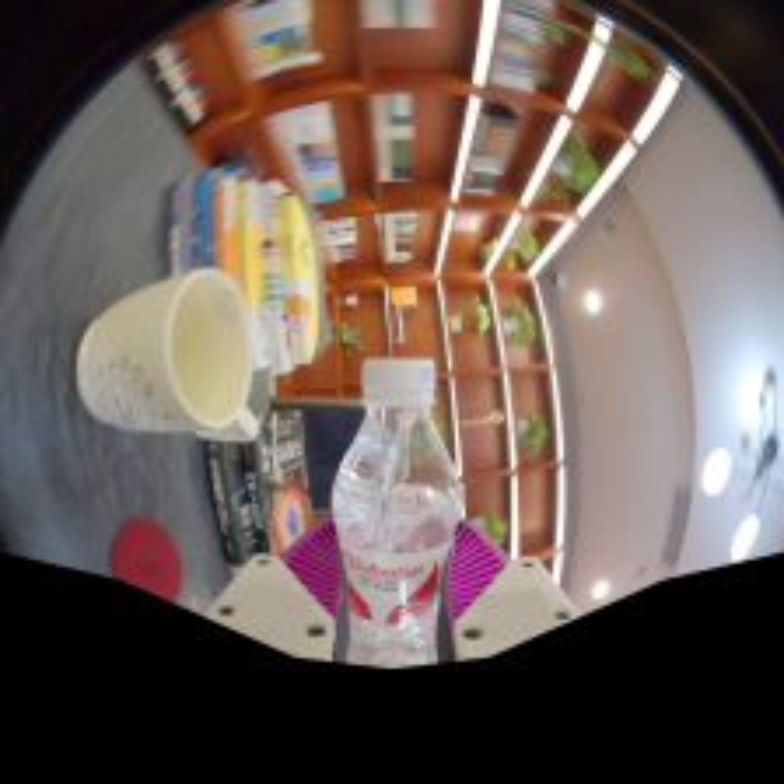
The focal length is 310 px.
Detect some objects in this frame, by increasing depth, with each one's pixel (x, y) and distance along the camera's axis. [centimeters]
1. cream mug: [176, 351], 16.3 cm
2. book: [281, 453], 37.8 cm
3. green potted plant: [575, 169], 102.4 cm
4. book: [467, 218], 175.2 cm
5. green potted plant: [491, 526], 202.9 cm
6. green potted plant: [533, 432], 216.7 cm
7. green potted plant: [519, 327], 224.0 cm
8. green potted plant: [477, 316], 231.0 cm
9. green potted plant: [351, 337], 235.7 cm

